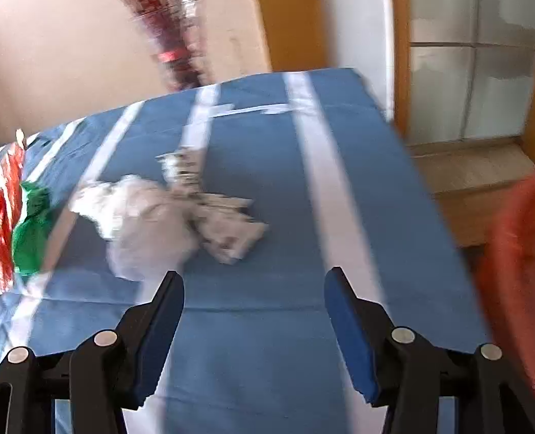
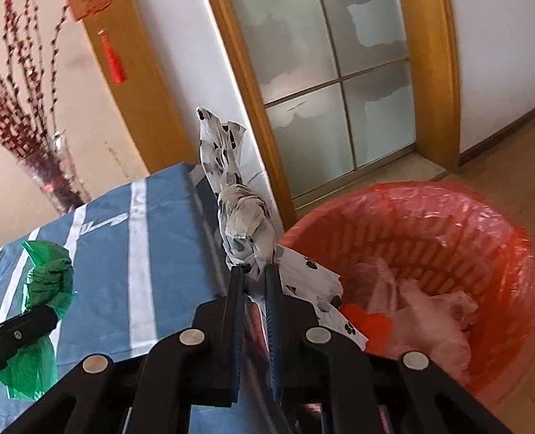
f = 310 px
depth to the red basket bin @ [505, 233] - 0.259 meters.
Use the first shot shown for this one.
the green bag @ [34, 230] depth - 0.257 meters.
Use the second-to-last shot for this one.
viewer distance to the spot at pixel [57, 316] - 0.201 meters.
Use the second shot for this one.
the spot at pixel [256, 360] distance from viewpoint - 0.251 meters.
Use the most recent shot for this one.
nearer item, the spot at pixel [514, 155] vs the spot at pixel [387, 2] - The spot at pixel [387, 2].
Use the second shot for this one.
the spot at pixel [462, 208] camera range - 0.315 meters.
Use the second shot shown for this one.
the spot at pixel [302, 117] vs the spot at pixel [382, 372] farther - The spot at pixel [302, 117].
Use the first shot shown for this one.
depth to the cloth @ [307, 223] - 0.235 meters.
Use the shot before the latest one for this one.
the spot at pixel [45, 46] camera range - 0.690 meters.
